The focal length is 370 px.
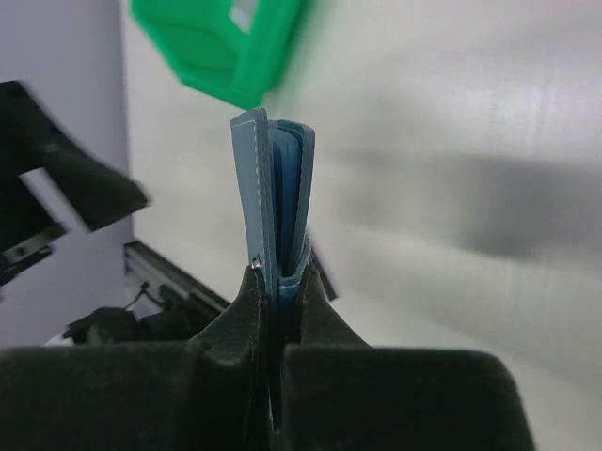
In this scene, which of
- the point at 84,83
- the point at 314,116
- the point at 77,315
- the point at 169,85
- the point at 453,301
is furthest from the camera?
the point at 77,315

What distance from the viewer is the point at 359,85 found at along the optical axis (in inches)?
10.43

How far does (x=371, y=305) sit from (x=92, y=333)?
35.4 centimetres

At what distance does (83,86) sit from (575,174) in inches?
28.35

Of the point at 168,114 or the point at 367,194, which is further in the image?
the point at 168,114

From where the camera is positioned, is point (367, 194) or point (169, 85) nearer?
point (367, 194)

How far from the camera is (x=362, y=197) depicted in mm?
277

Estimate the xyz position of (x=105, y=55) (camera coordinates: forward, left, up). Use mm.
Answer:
(644, 349, 303)

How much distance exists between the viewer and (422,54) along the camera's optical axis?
0.23m

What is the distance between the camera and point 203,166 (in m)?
0.46

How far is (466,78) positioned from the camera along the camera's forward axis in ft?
0.69

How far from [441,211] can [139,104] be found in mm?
532

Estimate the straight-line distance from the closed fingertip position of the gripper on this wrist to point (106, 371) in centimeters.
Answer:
11.7

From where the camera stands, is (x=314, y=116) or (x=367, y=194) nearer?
(x=367, y=194)

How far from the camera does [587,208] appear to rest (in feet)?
0.58

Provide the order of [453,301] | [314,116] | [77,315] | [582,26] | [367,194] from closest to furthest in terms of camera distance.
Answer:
[582,26], [453,301], [367,194], [314,116], [77,315]

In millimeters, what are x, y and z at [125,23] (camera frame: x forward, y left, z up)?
(588, 287, 328)

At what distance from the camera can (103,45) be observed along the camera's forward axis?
0.64 m

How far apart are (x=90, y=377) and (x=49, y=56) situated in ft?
2.44

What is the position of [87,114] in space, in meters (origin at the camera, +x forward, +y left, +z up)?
(0.646, 0.383, 0.201)

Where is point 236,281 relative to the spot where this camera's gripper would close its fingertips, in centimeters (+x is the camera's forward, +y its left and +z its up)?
(28.3, 7.2, -4.3)

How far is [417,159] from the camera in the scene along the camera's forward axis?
0.24 m

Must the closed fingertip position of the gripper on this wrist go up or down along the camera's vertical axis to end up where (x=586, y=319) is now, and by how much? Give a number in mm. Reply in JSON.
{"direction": "down", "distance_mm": 27}

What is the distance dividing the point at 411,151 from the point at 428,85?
4.1 centimetres

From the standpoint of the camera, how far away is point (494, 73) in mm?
198

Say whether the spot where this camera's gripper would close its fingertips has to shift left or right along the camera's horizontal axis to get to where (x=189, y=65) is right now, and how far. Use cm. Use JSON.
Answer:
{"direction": "left", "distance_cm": 9.0}

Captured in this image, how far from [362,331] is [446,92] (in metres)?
0.18
